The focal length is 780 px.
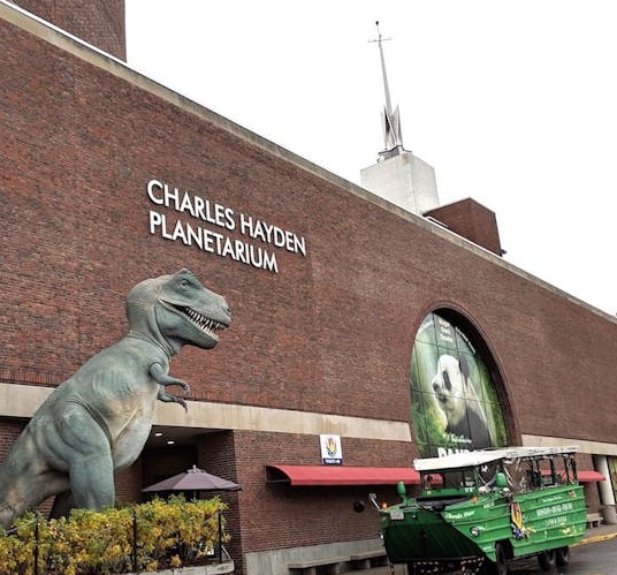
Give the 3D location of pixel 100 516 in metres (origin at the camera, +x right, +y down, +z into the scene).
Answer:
(-2.90, 3.19, 10.89)

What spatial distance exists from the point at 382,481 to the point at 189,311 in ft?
37.8

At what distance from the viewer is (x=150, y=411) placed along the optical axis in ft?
40.8

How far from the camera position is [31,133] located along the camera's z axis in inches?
653

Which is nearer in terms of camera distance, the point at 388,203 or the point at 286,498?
the point at 286,498

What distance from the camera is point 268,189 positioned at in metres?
22.9

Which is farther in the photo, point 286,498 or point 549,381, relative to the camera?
point 549,381

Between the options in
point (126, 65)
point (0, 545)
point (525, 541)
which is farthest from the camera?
point (126, 65)

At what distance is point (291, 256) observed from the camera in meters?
23.0

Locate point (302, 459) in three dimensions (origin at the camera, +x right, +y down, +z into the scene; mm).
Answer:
(-169, 4574, 20901)

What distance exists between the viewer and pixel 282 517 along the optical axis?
19.8 metres

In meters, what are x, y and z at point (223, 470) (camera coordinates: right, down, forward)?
(-2.06, 4.46, 19.08)

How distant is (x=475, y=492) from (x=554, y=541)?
3302mm

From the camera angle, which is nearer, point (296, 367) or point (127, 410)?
point (127, 410)

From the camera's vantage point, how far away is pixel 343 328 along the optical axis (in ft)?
79.7

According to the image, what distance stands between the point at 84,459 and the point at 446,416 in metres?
20.2

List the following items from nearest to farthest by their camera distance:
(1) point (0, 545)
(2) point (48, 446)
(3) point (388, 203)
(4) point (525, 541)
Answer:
(1) point (0, 545) < (2) point (48, 446) < (4) point (525, 541) < (3) point (388, 203)

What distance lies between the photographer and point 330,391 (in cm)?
2293

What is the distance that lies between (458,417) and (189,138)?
15999mm

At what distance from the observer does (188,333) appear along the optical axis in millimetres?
12842

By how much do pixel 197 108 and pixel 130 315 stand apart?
32.3ft

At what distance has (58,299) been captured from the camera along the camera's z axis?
16.1 meters

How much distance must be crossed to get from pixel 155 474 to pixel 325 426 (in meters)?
4.84
